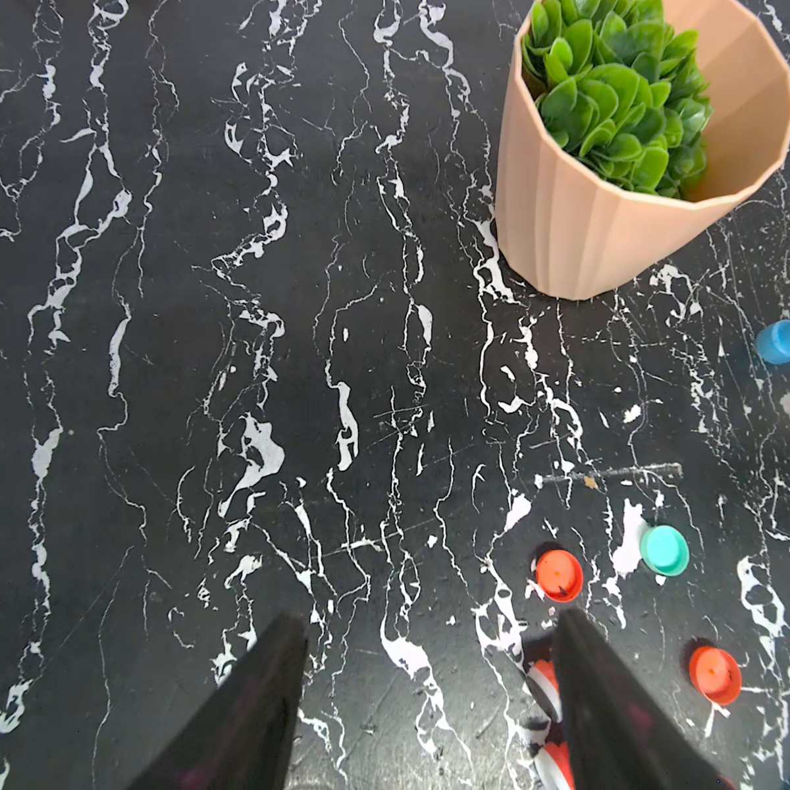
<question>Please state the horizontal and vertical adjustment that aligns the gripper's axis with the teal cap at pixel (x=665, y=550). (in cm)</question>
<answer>right 13.8 centimetres; down 11.3 centimetres</answer>
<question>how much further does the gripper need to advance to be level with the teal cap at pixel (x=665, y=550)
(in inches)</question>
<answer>5.2 inches</answer>
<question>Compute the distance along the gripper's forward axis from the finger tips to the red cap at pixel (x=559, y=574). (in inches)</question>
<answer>4.8 inches</answer>
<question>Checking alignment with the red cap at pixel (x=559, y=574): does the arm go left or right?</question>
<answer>right</answer>
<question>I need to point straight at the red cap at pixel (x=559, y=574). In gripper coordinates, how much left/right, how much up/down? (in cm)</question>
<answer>right 7.3 centimetres; down 12.0 centimetres</answer>
